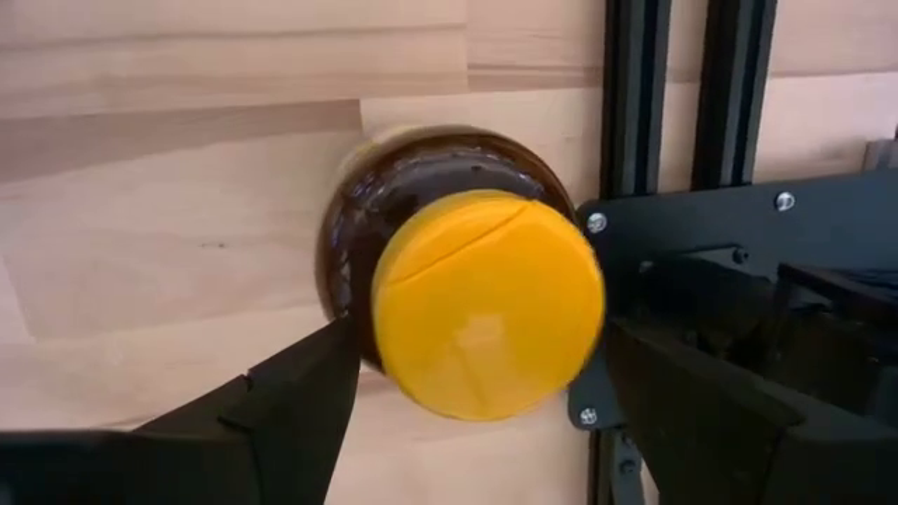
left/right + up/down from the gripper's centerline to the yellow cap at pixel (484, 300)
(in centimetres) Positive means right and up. (-0.3, 1.6)
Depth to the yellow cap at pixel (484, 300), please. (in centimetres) 8.8
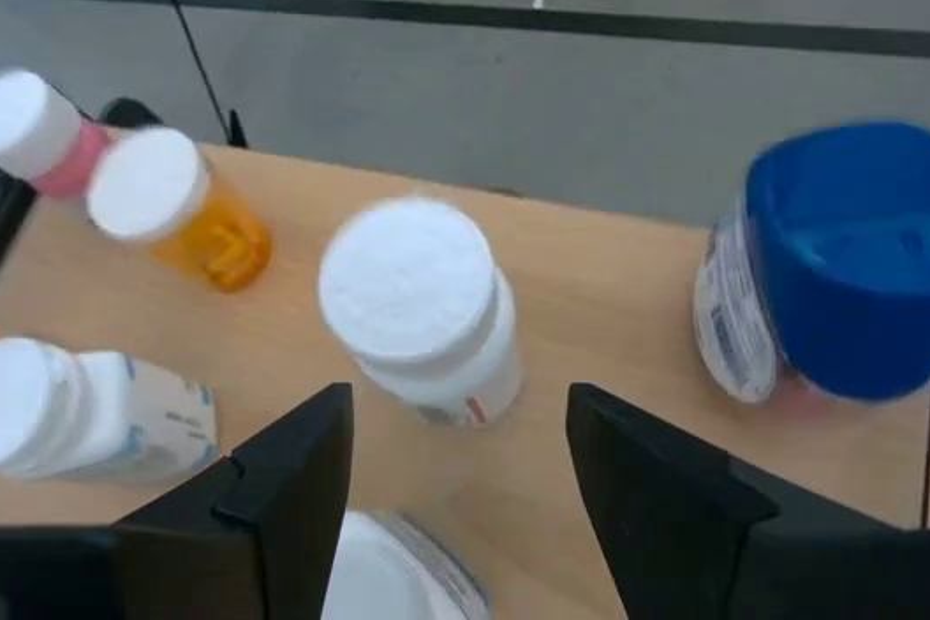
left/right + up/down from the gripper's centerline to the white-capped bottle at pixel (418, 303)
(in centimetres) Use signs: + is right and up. (-0.9, 0.8)
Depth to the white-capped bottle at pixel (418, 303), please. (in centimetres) 13.8
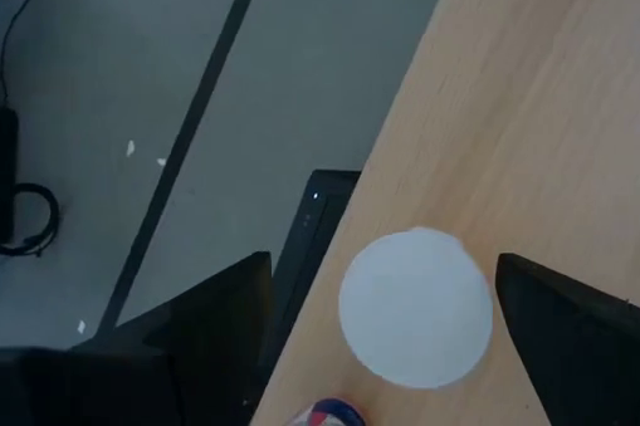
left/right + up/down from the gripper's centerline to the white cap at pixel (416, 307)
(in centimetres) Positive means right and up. (0.7, -1.0)
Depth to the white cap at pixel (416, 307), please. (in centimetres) 11.3
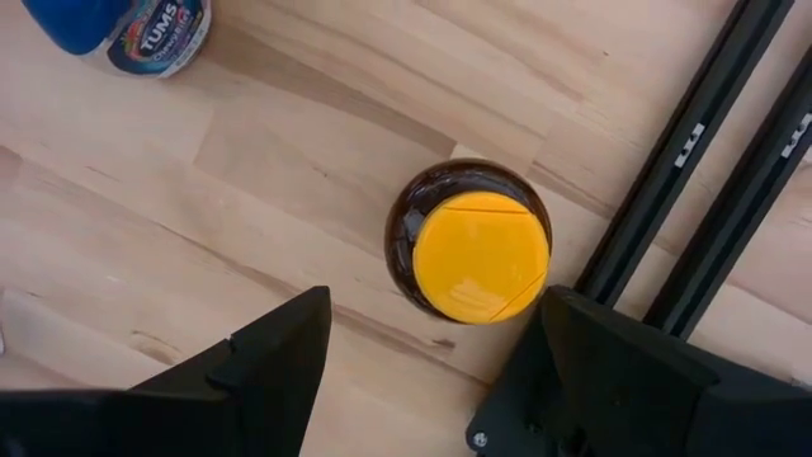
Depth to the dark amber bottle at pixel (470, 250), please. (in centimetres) 14.3
